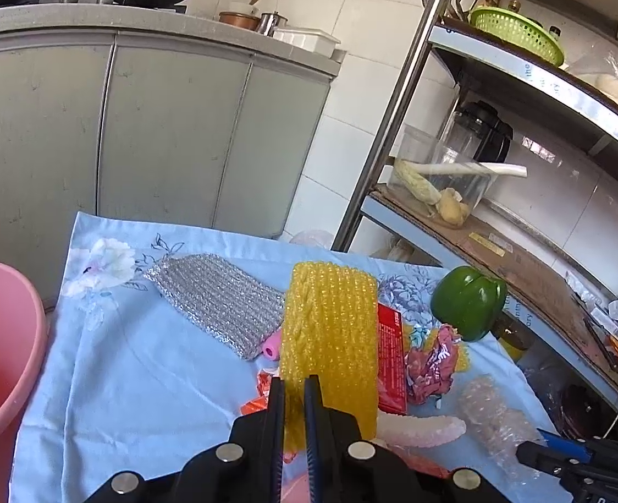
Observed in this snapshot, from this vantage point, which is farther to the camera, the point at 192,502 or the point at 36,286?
the point at 36,286

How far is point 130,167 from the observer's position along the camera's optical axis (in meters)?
0.743

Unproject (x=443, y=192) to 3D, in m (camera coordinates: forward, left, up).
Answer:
(0.710, -0.300, 0.138)

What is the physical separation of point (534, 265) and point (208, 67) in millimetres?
948

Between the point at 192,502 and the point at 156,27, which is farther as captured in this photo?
the point at 156,27

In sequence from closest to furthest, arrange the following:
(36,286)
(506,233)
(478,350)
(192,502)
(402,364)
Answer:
(192,502) → (402,364) → (478,350) → (36,286) → (506,233)

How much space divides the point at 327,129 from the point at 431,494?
1.231 meters

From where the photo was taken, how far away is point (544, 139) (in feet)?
2.424

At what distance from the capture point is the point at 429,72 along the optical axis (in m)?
0.906

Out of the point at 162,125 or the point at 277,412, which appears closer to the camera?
the point at 277,412

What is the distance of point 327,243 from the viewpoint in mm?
1181

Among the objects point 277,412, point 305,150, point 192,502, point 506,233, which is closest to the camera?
point 192,502

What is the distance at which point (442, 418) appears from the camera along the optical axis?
201mm

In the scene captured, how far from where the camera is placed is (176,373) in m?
0.227

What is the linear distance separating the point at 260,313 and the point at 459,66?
0.781 m

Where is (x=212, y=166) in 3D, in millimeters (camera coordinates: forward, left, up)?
(953, 280, 257)

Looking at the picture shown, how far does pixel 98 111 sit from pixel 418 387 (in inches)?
30.68

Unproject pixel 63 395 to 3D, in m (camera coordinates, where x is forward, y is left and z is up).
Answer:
(0.166, 0.164, -0.089)

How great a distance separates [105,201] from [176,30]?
0.449 m

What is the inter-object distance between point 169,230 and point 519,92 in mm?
770

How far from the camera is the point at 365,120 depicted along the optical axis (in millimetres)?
1087

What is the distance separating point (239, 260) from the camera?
367 millimetres

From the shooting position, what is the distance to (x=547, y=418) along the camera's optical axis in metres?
0.294
